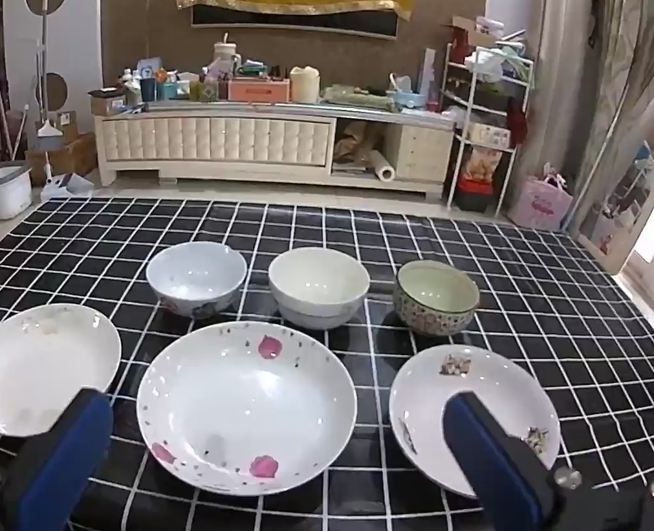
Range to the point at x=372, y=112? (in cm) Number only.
168.4
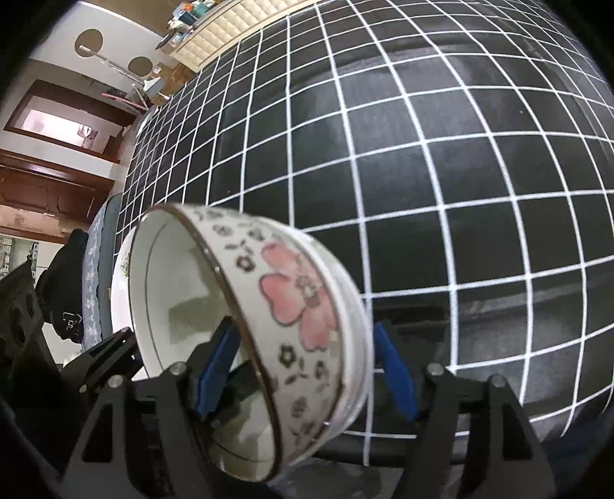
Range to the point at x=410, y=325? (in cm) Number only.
12.0
